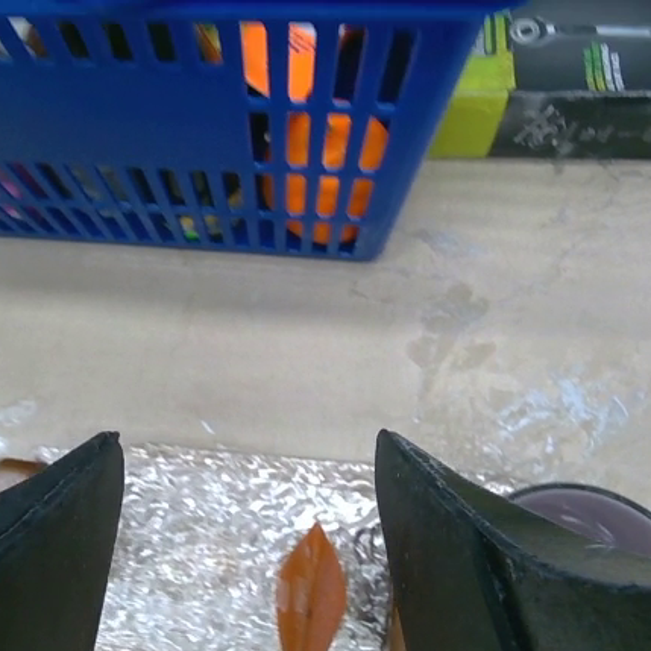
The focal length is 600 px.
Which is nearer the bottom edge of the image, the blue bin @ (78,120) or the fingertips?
the fingertips
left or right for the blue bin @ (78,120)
left
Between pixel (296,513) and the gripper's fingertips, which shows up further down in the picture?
pixel (296,513)
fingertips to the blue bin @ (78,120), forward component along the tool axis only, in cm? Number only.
16.2
